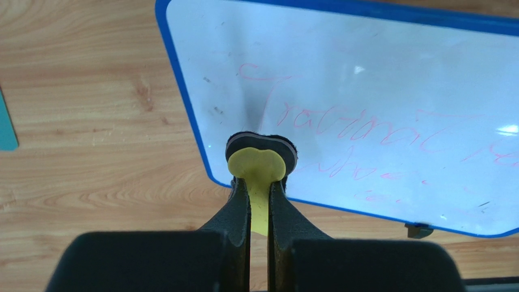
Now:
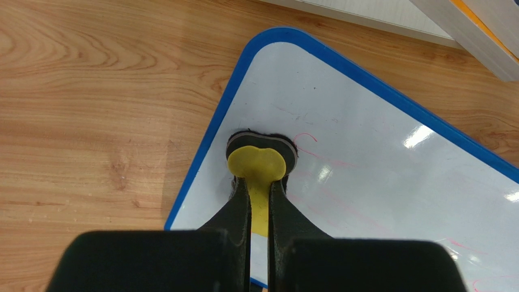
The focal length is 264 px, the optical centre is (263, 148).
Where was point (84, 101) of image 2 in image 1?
[100, 37]
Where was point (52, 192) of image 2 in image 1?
[101, 119]
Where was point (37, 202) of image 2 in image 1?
[93, 130]
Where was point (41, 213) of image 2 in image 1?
[98, 137]
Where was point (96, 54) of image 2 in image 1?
out of view
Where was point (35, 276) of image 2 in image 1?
[110, 186]
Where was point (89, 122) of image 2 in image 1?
[109, 55]
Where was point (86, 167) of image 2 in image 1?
[119, 95]
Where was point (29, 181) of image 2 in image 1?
[83, 113]
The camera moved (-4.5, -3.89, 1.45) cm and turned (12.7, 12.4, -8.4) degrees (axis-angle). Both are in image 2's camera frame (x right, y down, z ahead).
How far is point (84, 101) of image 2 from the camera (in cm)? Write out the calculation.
In image 1: (100, 37)
Lens distortion: small
With the camera's turn undone = (100, 37) rotated by (-12.7, -12.4, 8.4) degrees = (43, 61)
Shift in x = 43 - 84 = -41 px
Pixels from centre = 43 - 263 = -220 px
Depth = (focal length * move right - pixels from centre * move ahead) / shift = (264 * (-4.5) - (-220) * 1.45) / (-41) = (-1188 - (-319)) / (-41) = -869 / (-41) = 21.2 cm
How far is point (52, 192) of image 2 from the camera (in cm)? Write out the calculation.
In image 1: (101, 119)
Lens distortion: small
With the camera's turn undone = (101, 119) rotated by (-12.7, -12.4, 8.4) degrees = (14, 146)
Shift in y = 146 - 192 = -46 px
Pixels from centre = 146 - 148 = -2 px
Depth = (focal length * move down - pixels from centre * move ahead) / shift = (264 * (-3.89) - (-2) * 1.45) / (-46) = (-1026.96 - (-2.9)) / (-46) = -1024.06 / (-46) = 22.3 cm
